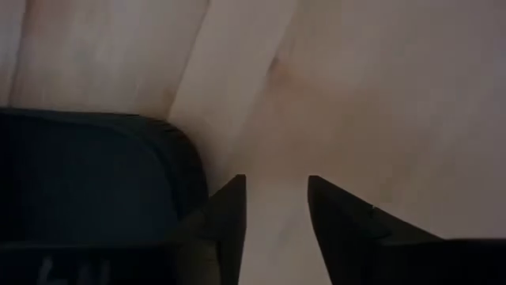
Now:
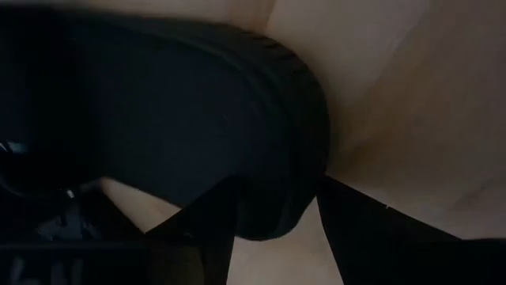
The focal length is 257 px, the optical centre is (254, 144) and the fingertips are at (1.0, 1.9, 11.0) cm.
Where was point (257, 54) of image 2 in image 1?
[164, 138]
